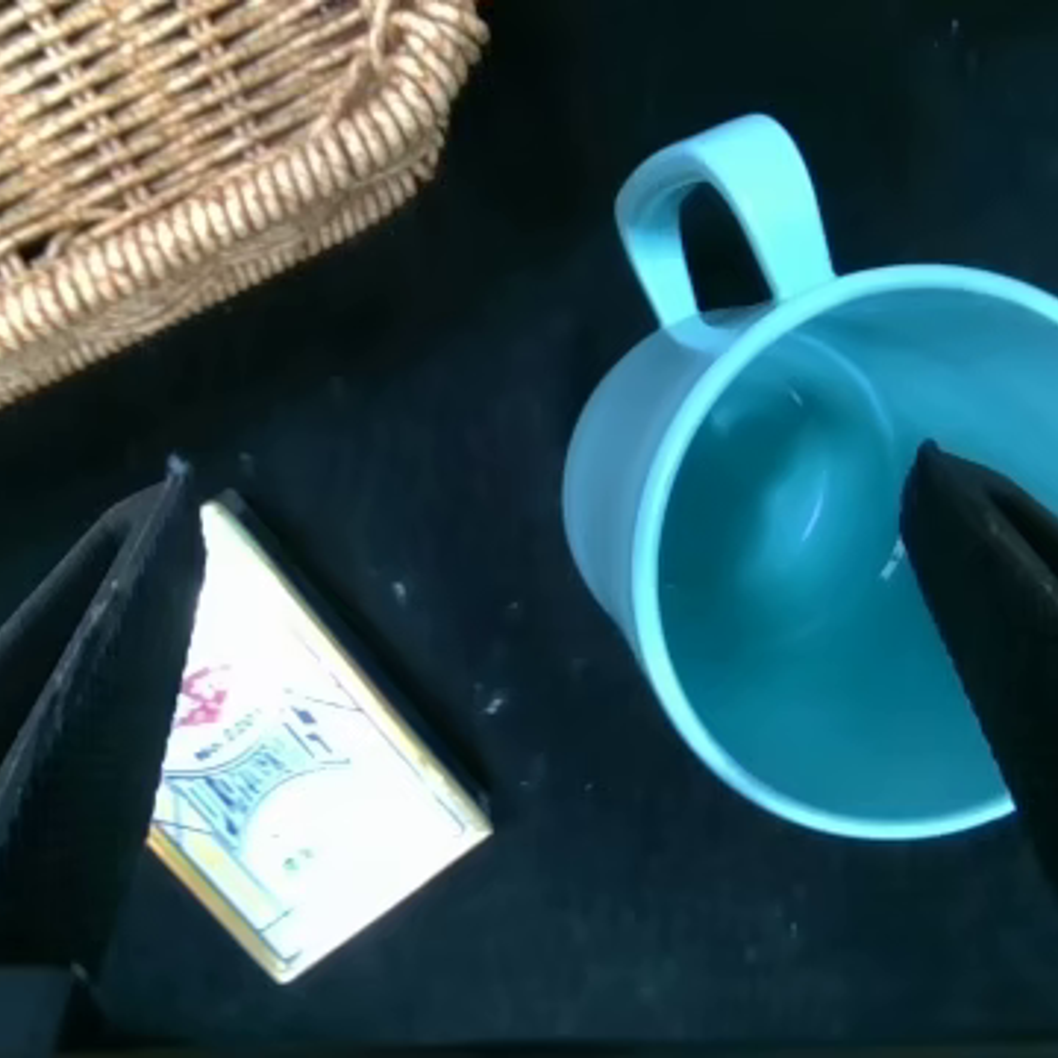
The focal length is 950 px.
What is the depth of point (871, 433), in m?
0.198
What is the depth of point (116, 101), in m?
0.193
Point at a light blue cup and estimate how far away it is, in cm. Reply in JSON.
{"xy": [759, 421], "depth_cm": 21.0}
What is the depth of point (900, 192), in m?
0.215
